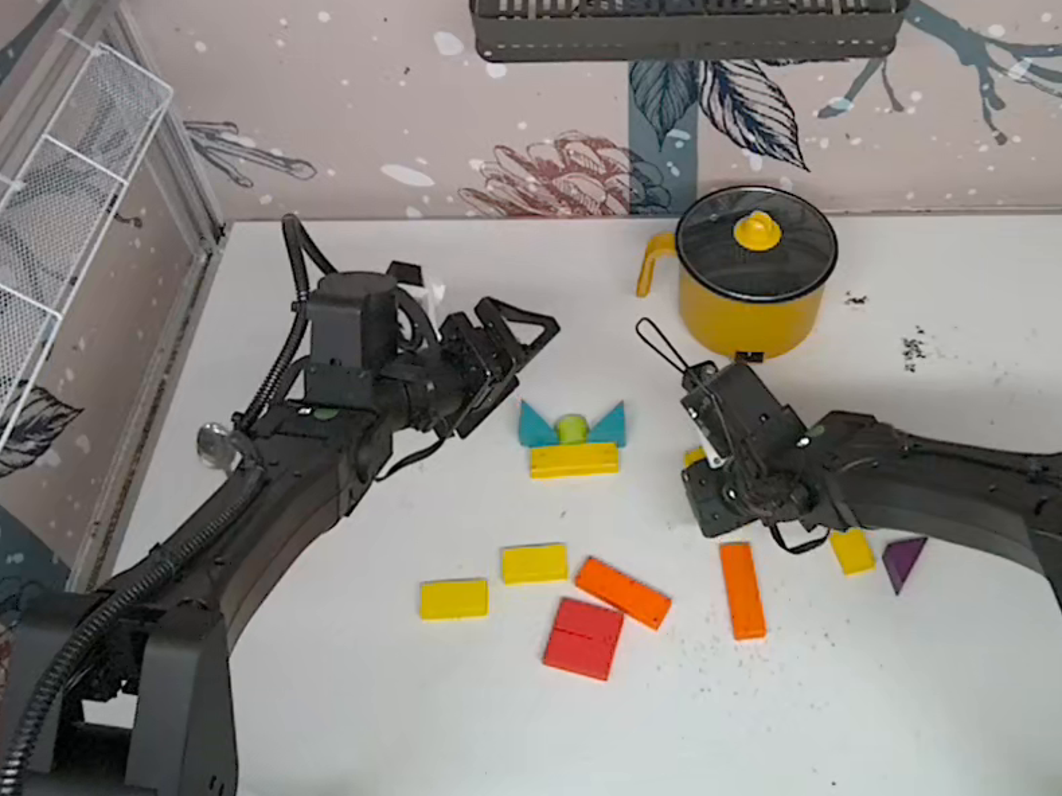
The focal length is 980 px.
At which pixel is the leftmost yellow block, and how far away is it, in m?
(440, 599), 0.913 m
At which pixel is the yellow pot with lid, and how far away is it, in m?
(753, 265), 1.063 m
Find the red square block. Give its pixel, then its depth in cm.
(584, 638), 90.7 cm
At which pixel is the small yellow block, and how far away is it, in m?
(547, 568), 0.924 m
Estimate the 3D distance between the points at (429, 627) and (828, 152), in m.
0.718
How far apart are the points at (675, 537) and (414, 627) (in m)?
0.260
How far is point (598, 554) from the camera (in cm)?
94.6
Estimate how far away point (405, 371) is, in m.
0.750
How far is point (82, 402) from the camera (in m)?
1.033
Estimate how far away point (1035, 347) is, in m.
1.117
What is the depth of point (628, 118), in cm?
117.0
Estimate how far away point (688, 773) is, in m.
0.820
